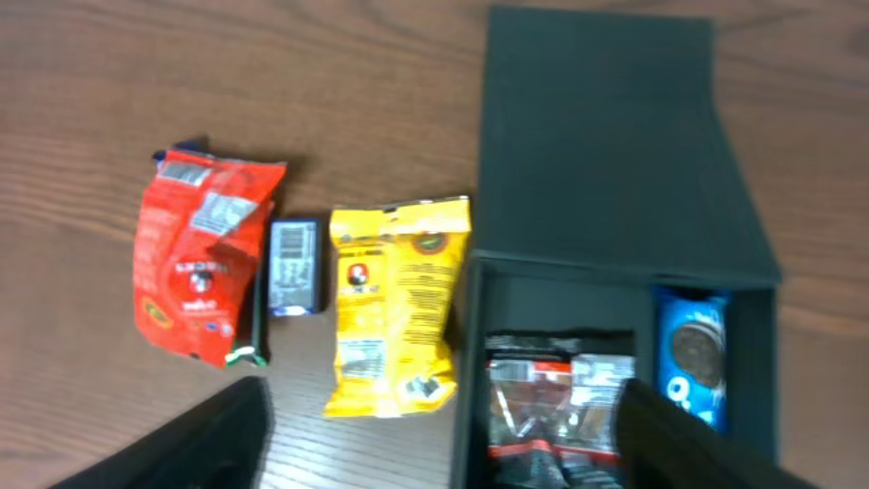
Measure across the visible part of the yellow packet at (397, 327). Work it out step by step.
Real size ≈ 16.0 cm
Edge pixels: (395, 416), (401, 203)
Size in pixels = √((401 - 395)² + (416 - 203)²) = 213 px
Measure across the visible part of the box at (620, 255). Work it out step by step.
Real size ≈ 19.7 cm
Edge pixels: (474, 246), (776, 266)
Size in pixels = √((776 - 474)² + (266 - 246)²) = 303 px
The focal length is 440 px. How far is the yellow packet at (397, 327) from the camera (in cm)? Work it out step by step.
Distance from the camera = focal length · real size / size in pixels = 440 · 16.0 / 213 = 33.1 cm
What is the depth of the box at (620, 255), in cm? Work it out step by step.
Distance from the camera = focal length · real size / size in pixels = 440 · 19.7 / 303 = 28.6 cm
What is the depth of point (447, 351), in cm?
31.7
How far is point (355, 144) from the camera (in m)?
0.39
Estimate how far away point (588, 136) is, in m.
0.35
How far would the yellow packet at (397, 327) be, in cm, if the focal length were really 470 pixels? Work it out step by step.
Distance from the camera = focal length · real size / size in pixels = 470 · 16.0 / 213 = 35.3 cm
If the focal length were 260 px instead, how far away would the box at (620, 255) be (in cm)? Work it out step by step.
Distance from the camera = focal length · real size / size in pixels = 260 · 19.7 / 303 = 16.9 cm
